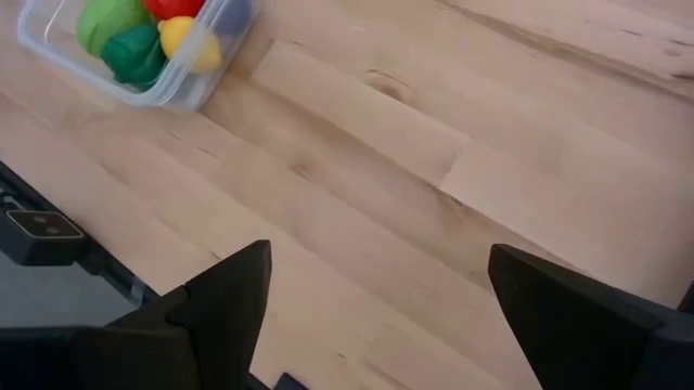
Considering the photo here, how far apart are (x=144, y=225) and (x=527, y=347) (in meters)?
0.316

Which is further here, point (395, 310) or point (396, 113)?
point (396, 113)

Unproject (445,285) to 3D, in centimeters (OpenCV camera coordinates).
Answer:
(7.2, 6.3, 25.1)

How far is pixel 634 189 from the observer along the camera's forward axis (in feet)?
0.774

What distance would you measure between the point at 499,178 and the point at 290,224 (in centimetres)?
16.3

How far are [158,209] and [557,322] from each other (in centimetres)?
31.6

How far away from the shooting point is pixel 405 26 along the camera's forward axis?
0.953 ft

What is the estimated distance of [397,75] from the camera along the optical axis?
284 mm

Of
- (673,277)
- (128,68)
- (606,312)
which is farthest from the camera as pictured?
(128,68)

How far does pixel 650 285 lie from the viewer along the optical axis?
0.740 ft

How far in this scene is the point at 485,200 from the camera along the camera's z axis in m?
0.255

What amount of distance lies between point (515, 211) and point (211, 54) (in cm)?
26.4

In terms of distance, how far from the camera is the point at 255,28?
0.321 m

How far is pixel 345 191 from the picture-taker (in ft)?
0.910

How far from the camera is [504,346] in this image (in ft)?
0.777

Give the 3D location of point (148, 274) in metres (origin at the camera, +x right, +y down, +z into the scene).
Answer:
(-0.171, 0.067, 0.302)

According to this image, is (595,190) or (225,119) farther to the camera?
(225,119)

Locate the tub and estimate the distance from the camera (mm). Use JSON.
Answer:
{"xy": [207, 76], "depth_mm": 295}
